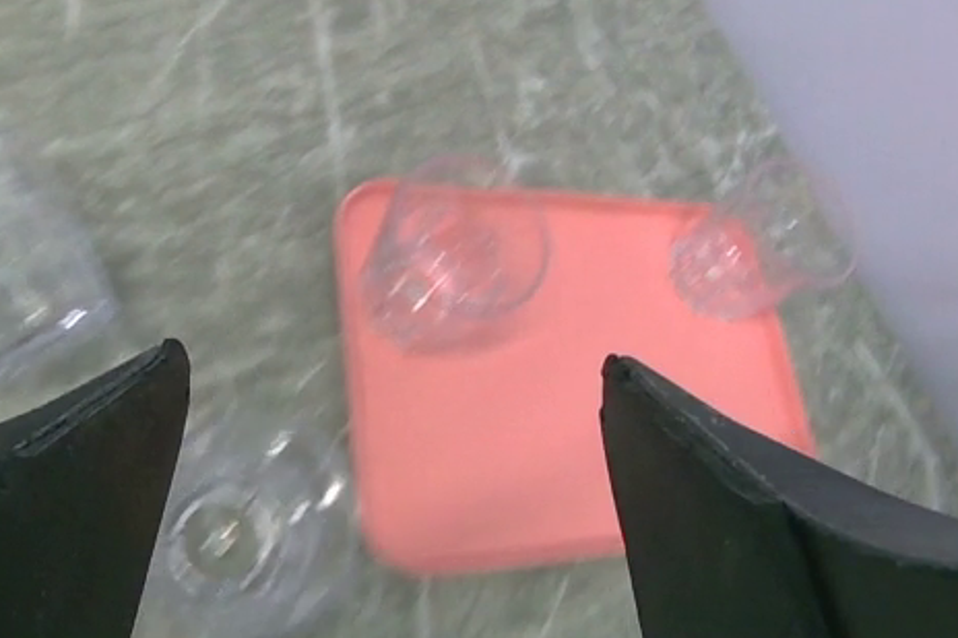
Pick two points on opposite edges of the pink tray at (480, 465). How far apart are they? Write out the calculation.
Real size ≈ 22.2 cm
Edge pixels: (560, 196), (591, 556)
Size in the image = √((591 - 560)² + (556 - 196)²) = 361 px
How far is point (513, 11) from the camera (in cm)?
58.8
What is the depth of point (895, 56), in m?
0.582
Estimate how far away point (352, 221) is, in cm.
46.6
